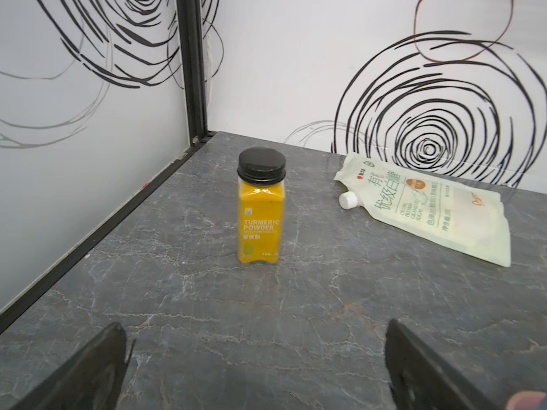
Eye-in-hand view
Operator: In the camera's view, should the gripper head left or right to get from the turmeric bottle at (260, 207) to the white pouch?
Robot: right
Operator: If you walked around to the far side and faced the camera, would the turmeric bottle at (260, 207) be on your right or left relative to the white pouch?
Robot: right
